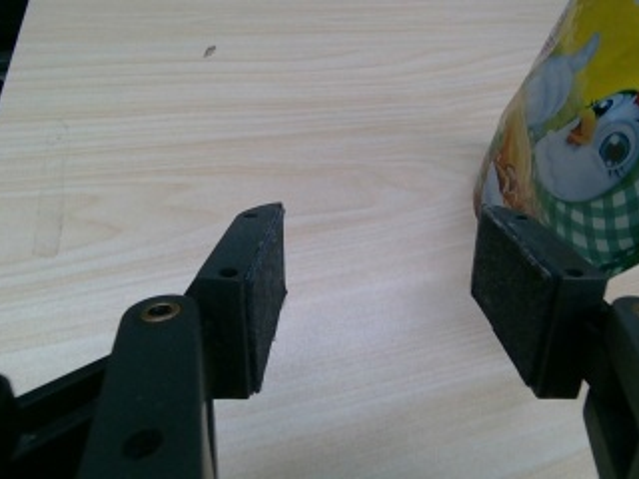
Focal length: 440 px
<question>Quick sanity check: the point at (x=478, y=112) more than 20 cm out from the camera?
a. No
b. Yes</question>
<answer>b</answer>
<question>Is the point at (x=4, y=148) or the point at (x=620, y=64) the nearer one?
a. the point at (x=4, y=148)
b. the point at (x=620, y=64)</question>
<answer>b</answer>
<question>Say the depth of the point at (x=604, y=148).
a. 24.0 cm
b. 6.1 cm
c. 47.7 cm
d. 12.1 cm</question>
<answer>d</answer>
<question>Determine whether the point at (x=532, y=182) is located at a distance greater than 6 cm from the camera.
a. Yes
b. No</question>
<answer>a</answer>
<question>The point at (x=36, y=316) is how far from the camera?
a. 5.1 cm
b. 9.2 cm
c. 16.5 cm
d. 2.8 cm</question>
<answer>c</answer>
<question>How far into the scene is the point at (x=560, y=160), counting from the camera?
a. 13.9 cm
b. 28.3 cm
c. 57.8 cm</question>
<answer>a</answer>
